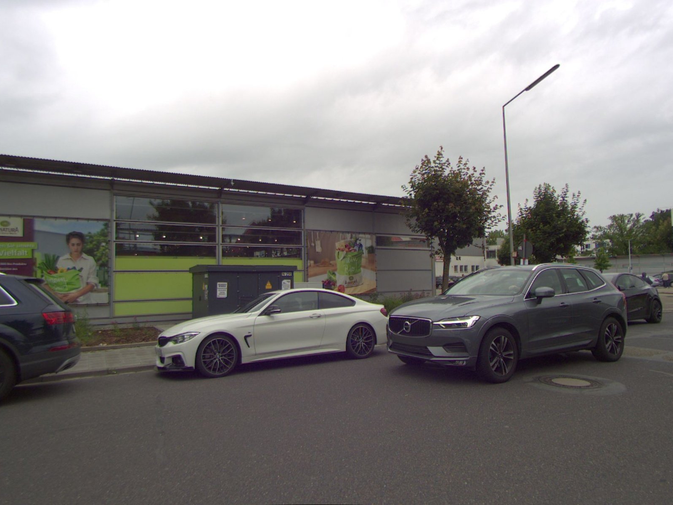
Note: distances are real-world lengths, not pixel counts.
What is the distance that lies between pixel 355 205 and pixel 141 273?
9764 millimetres

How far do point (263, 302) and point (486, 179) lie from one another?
1368 centimetres

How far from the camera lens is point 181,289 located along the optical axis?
15.2m

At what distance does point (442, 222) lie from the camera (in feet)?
56.4

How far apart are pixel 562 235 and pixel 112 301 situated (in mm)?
22365

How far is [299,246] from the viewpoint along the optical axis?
1783cm

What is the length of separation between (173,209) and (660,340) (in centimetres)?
1772

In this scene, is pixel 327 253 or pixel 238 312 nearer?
pixel 238 312

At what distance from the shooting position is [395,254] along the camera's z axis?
68.0 ft

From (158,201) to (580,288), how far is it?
13840 mm

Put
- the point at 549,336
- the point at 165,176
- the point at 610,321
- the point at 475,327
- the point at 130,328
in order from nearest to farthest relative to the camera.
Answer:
the point at 475,327 → the point at 549,336 → the point at 610,321 → the point at 130,328 → the point at 165,176

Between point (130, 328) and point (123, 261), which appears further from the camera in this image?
point (123, 261)

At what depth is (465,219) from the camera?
55.5 feet

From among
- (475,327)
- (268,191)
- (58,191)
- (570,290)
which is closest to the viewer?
(475,327)

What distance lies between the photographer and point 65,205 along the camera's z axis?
13.3m

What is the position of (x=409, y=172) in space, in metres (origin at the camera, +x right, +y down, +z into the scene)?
(3.00, -3.19, 17.33)

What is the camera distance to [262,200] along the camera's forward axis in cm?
1692

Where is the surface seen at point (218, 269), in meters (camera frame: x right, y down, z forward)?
(-3.51, 0.48, 12.23)

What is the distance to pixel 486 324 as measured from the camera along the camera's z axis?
570 cm

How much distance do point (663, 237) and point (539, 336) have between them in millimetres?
36378

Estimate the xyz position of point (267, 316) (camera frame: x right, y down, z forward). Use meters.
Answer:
(-1.19, 1.06, 7.06)

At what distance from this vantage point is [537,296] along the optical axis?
637cm

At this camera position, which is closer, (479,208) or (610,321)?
(610,321)
